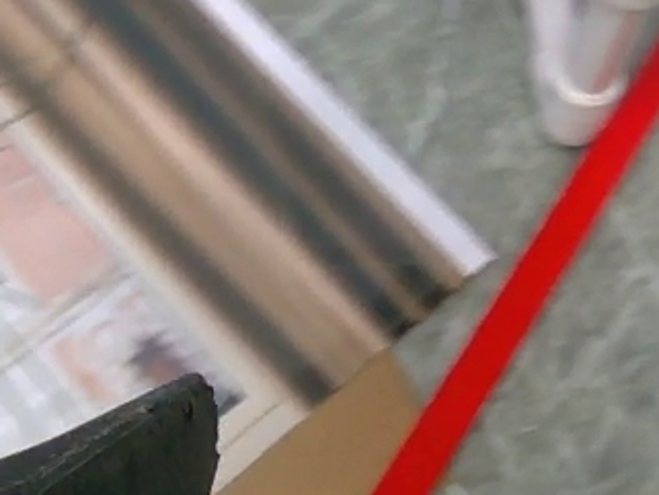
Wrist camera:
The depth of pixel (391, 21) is 48.1 centimetres.
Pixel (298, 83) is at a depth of 46.5 centimetres.
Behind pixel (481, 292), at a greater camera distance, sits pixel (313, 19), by 6.6 centimetres.
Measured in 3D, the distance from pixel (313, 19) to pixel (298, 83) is 4.2 centimetres.
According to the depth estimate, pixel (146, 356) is 41.2 centimetres from the camera.
